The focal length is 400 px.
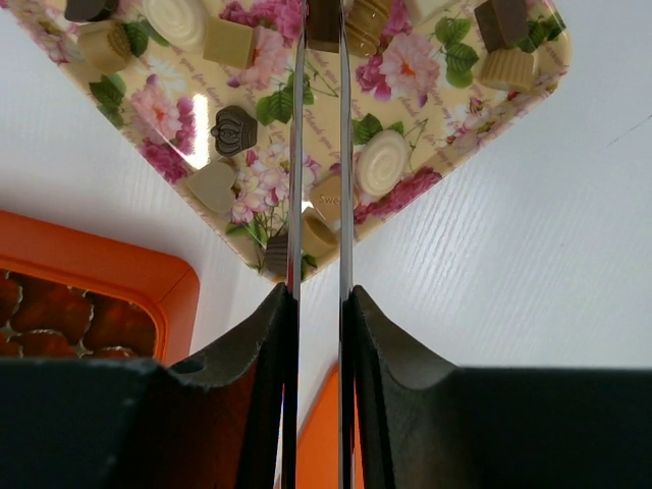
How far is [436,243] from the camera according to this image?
0.250 meters

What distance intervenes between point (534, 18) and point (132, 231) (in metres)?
0.260

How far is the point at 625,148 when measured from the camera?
0.226 metres

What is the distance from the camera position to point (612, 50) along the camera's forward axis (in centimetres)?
20.9

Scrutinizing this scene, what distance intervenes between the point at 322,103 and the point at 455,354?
18.9cm

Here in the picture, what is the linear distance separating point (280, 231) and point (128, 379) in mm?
217

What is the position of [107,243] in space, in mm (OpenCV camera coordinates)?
(-141, 0, 253)

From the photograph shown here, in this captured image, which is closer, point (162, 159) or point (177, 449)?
point (177, 449)

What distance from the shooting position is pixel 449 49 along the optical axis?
0.691ft

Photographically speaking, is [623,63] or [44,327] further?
[44,327]

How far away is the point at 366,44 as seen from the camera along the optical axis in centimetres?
20.2

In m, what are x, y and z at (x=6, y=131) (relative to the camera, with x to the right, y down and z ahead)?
(-0.193, -0.067, 0.237)

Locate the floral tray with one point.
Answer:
[448, 132]

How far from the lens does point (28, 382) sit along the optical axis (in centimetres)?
3.3

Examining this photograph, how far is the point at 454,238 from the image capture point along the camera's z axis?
24.8 cm

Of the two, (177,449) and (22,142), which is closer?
(177,449)

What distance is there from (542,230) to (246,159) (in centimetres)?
18.5

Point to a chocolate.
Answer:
(324,33)

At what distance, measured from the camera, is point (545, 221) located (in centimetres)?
24.2
